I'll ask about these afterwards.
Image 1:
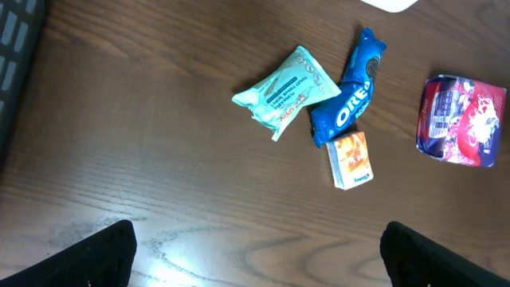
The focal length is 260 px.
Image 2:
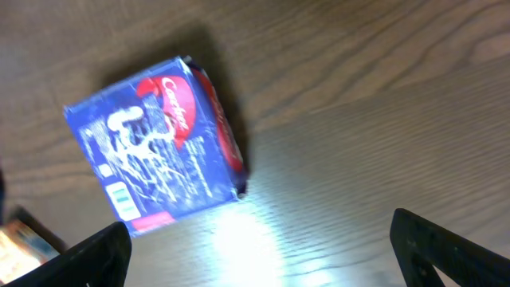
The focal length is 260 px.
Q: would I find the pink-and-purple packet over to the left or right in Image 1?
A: right
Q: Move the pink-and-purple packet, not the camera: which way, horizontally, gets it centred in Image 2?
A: right
